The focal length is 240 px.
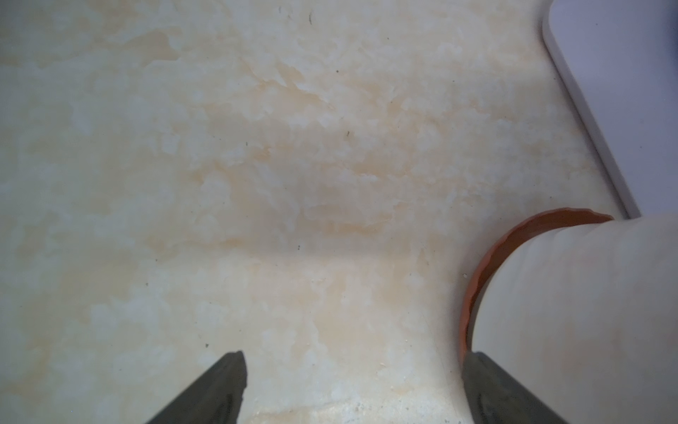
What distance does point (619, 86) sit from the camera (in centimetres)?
24.6

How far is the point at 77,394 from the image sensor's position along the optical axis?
0.530ft

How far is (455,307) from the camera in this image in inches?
7.96

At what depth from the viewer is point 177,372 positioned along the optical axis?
171 mm

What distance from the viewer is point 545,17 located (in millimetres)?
237

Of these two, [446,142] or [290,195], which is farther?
[446,142]

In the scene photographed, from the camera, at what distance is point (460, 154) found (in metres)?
0.217

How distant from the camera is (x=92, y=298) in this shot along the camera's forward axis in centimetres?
16.8

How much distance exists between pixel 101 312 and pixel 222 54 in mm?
205

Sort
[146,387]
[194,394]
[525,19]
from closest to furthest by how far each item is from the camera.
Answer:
[194,394] → [146,387] → [525,19]

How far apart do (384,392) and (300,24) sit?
0.980 feet

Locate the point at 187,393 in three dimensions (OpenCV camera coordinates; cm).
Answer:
(-4.6, 4.7, 6.9)

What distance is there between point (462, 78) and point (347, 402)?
0.929 ft

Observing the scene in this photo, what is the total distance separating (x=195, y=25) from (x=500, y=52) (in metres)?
0.280

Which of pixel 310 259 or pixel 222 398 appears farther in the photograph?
pixel 310 259

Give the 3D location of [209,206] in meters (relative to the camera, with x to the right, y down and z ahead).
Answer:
(-0.106, -0.011, 0.184)

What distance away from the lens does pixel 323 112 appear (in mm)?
203
